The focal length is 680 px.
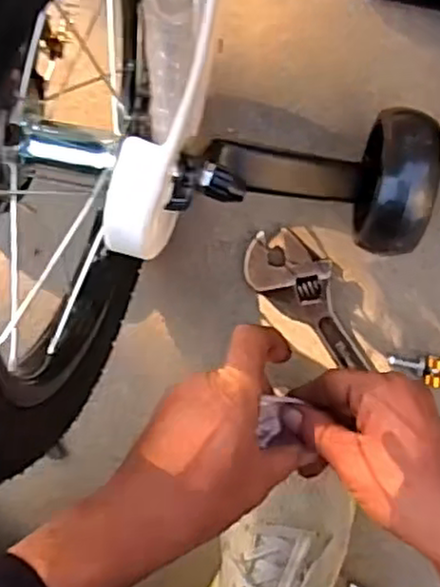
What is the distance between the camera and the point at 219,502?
37.8 centimetres

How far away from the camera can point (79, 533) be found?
35.3 centimetres

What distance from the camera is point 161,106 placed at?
30.8 centimetres

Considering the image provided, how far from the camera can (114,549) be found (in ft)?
1.14

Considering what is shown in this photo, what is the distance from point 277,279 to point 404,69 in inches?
7.53

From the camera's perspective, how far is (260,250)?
0.53 metres

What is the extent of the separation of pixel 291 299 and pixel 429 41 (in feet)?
0.75

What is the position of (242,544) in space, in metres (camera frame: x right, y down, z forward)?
(0.018, 0.176, 0.508)

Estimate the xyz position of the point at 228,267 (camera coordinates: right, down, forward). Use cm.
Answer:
(0.7, -2.1, 54.6)

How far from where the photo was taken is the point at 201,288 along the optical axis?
55.1 centimetres

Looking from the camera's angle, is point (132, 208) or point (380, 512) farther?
point (380, 512)

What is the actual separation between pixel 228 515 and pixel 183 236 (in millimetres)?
228

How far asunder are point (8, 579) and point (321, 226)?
12.81 inches

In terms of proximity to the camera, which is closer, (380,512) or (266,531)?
(380,512)

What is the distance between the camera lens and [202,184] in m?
0.36

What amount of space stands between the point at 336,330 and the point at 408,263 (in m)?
0.08

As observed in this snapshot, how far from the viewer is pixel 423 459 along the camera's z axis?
0.38 meters

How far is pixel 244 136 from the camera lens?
53.0cm

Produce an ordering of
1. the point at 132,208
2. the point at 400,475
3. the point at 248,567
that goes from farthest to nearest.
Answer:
the point at 248,567 → the point at 400,475 → the point at 132,208

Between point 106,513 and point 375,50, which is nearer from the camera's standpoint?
point 106,513

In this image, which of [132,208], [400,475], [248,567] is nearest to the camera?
[132,208]

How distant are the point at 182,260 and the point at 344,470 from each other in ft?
0.71

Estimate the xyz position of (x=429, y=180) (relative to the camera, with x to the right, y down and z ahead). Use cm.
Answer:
(13.5, -7.2, 42.3)
